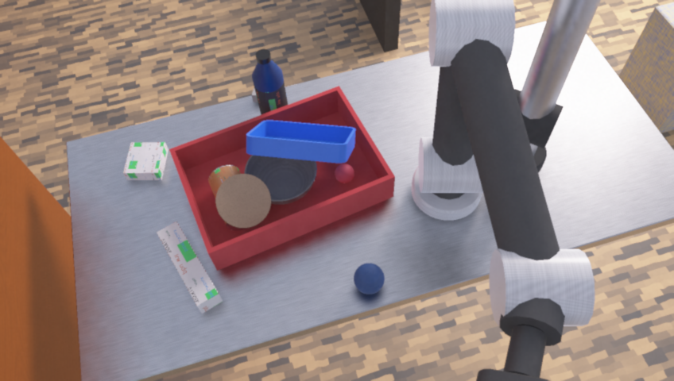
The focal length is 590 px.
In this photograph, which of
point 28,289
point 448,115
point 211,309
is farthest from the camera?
point 28,289

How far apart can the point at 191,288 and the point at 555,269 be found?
62.9cm

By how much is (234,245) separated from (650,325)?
1.516 m

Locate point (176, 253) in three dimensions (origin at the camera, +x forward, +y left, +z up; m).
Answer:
(1.104, 0.302, -0.119)

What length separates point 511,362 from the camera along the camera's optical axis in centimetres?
75.4

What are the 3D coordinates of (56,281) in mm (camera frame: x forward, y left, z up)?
(1334, 640, -207)

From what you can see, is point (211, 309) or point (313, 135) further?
point (313, 135)

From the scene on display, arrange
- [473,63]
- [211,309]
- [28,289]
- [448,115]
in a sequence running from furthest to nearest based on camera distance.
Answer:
1. [28,289]
2. [211,309]
3. [448,115]
4. [473,63]

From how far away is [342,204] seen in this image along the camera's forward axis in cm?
112.9

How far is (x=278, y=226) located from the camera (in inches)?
42.97

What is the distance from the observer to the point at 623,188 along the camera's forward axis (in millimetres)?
1182

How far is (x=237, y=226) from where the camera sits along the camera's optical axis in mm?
1102

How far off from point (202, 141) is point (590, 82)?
0.874m

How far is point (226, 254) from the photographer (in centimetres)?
109.1

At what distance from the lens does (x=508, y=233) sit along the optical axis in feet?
2.690

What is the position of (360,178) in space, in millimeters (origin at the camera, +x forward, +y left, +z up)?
(1217, -49, 24)

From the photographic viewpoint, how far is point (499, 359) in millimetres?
1879

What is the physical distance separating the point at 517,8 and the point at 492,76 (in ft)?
6.826

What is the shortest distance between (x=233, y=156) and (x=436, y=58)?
53.9 cm

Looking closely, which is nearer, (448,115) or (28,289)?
(448,115)

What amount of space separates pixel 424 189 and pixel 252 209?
32.8 centimetres

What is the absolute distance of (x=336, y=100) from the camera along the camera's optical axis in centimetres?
128.0

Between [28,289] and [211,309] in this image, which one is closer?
[211,309]
